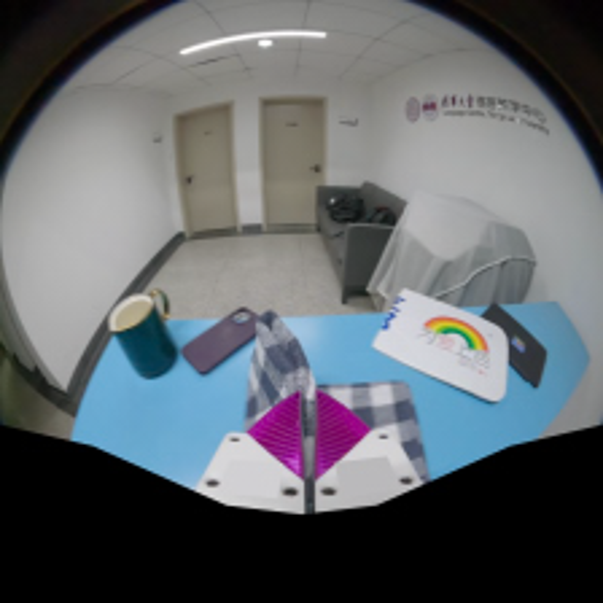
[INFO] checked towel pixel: <353, 397>
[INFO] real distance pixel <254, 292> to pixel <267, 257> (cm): 75.2
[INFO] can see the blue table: yes
